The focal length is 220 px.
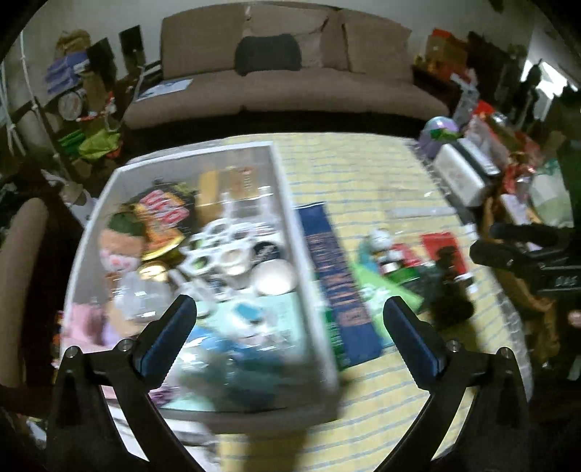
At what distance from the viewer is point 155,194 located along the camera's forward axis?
0.350 meters

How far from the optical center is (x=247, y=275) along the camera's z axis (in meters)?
0.276

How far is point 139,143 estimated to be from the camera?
925 millimetres

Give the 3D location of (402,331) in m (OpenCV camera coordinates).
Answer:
(0.050, 0.043, 0.084)

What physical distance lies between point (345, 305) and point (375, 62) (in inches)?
63.97

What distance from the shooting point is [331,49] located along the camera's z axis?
42.83 inches

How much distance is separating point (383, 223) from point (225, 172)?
304 mm

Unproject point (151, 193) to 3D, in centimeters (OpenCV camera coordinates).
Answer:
(-25.1, -7.4, 35.0)

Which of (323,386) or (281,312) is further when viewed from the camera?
(281,312)

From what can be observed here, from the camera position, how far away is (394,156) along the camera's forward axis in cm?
54.0

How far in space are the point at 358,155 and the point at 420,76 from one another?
1.424m

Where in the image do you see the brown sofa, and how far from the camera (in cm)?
(291,87), 88.7 cm

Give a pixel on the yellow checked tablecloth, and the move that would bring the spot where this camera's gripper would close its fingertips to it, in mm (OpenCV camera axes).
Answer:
(363, 174), offset (171, -170, 349)

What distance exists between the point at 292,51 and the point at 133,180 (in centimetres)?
122.6

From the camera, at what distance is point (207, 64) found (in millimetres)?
1059

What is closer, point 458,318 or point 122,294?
point 122,294

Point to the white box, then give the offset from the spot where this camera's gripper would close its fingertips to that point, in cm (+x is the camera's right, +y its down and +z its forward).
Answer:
[291,203], offset (0.3, -7.2, 14.8)

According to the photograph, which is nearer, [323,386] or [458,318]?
[323,386]

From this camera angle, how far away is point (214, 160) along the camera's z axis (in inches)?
14.17

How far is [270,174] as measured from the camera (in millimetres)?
379
